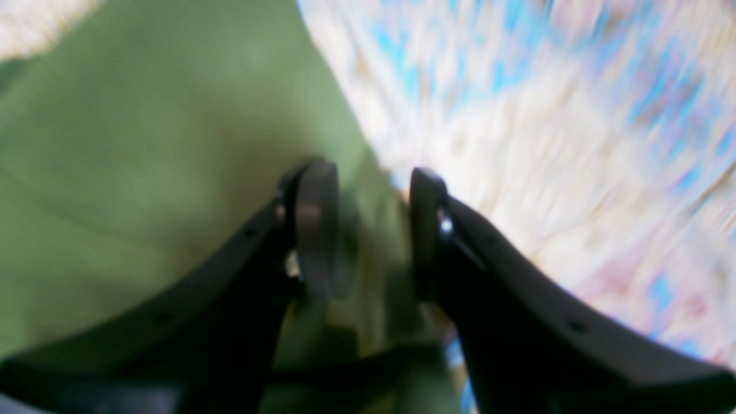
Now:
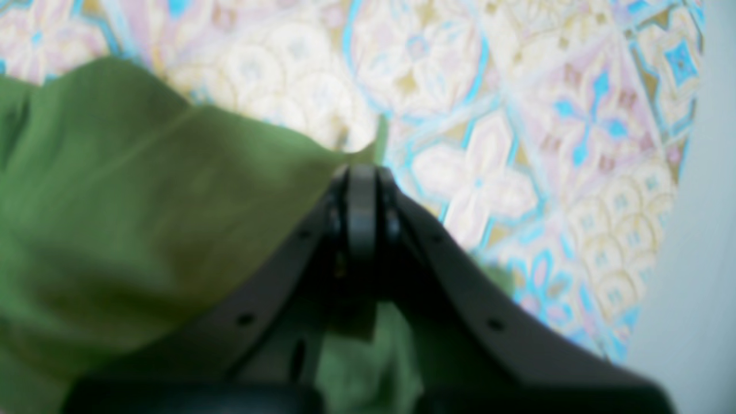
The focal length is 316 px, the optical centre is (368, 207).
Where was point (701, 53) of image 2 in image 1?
out of view
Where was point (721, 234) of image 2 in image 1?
out of view
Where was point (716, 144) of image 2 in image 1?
out of view
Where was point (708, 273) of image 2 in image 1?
out of view
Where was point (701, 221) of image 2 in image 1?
out of view
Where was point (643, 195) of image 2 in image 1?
out of view
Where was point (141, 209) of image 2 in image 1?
out of view
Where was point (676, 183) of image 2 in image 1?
out of view
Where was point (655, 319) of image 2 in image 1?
out of view
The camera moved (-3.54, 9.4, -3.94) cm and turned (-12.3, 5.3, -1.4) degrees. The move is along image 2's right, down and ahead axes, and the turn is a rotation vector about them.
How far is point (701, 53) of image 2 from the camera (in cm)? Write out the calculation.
Match in image 1: out of view, so can't triangulate
Depth by eye ≈ 21.9 cm
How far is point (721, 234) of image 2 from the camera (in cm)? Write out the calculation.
Match in image 1: out of view, so can't triangulate
Depth by eye ≈ 23.2 cm
